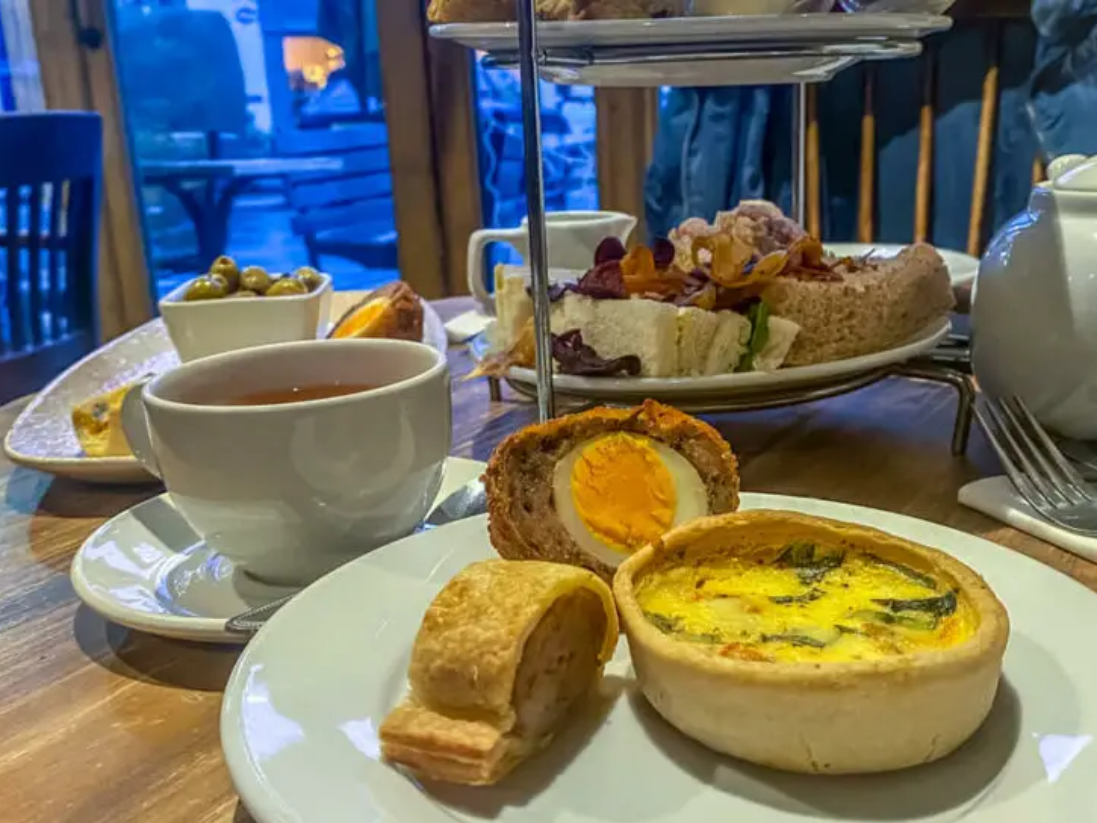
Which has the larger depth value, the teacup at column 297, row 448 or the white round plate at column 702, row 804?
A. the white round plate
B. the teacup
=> B
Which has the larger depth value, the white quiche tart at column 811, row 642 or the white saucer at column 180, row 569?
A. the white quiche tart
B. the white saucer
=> B
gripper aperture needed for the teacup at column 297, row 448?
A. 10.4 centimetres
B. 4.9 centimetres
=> A
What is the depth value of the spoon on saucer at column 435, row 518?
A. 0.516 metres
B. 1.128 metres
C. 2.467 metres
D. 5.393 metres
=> A
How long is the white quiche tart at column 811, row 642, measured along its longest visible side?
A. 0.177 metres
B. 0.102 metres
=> B
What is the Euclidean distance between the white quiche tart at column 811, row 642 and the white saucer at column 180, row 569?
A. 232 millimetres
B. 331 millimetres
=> A
